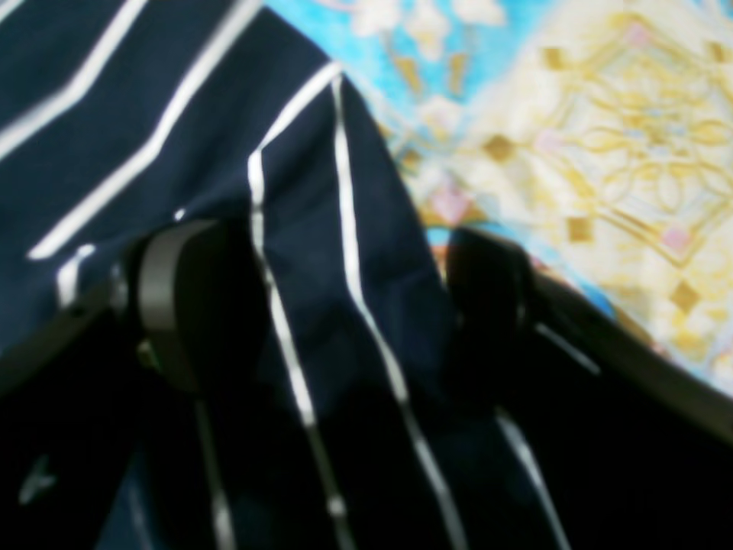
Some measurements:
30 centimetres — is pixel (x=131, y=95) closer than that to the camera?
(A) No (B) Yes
B
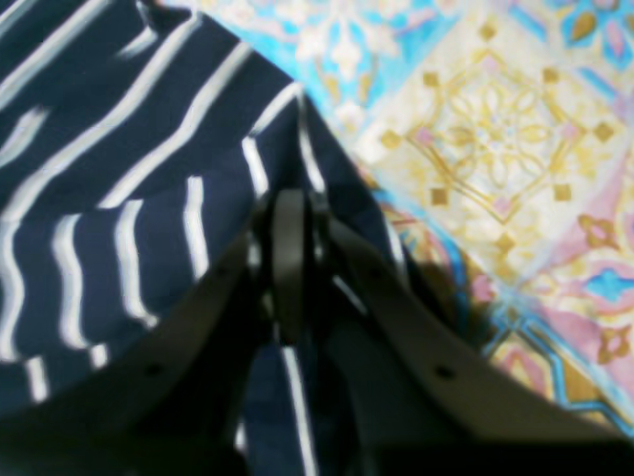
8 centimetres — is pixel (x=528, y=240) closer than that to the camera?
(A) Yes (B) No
B
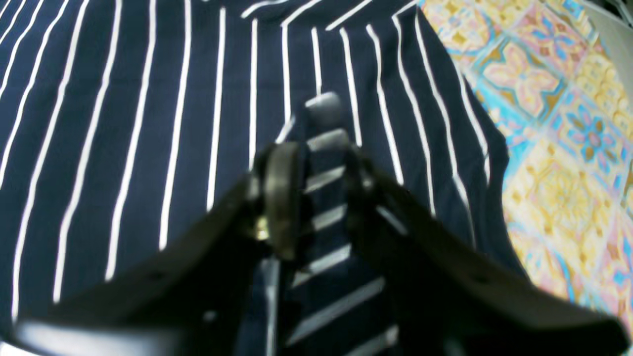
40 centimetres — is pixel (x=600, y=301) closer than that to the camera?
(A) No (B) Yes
B
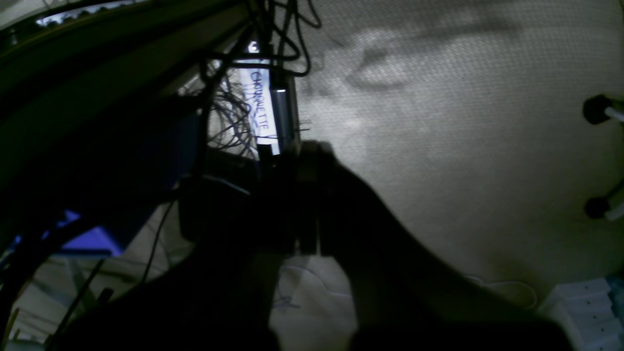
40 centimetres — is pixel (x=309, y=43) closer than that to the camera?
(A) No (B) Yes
A
